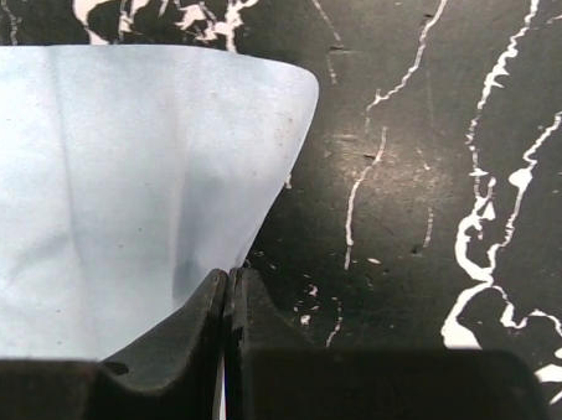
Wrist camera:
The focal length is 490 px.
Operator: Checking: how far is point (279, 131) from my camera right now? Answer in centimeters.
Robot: I'd estimate 16.2 cm.
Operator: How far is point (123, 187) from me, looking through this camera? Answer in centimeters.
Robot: That's 16.9 cm.
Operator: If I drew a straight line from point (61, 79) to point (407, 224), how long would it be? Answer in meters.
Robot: Estimated: 0.127 m.
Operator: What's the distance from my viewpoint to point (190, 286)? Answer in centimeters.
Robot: The depth is 18.5 cm.
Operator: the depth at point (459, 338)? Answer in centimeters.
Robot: Somewhere near 19.8 cm.
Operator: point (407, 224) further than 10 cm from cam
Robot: Yes
